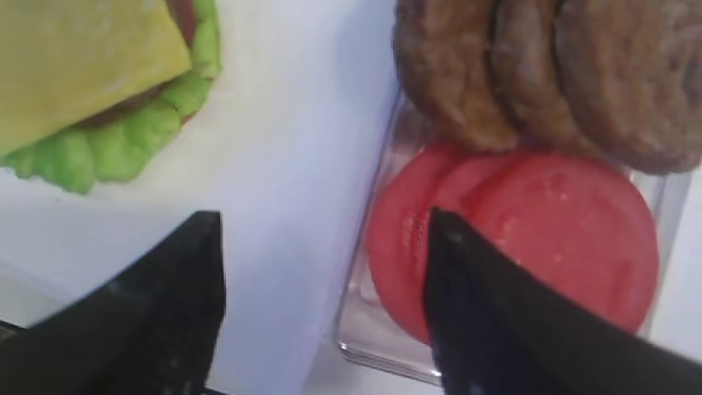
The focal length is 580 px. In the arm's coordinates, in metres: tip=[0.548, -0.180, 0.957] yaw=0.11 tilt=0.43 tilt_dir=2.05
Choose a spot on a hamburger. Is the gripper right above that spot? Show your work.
Hamburger: at (95, 59)
Where the gripper would land: (366, 204)
Error right in the picture ≈ -0.098 m
Error up in the picture ≈ 0.054 m
Picture right, in the arm's axes = (cos(yaw), sin(yaw)) = (cos(0.11), sin(0.11)) = (0.994, 0.110)
Picture up, in the arm's axes = (-sin(yaw), cos(yaw)) = (-0.110, 0.994)
Move = error right × picture right + error up × picture up = -0.098 × (0.994, 0.110) + 0.054 × (-0.110, 0.994) = (-0.103, 0.043) m
New position = tip + move = (0.548, -0.180) + (-0.103, 0.043) = (0.445, -0.137) m
Distance to move = √((-0.103)² + 0.043²) = 0.112 m
Lined up (within 0.02 m)? 0.112 ≥ 0.02, so no
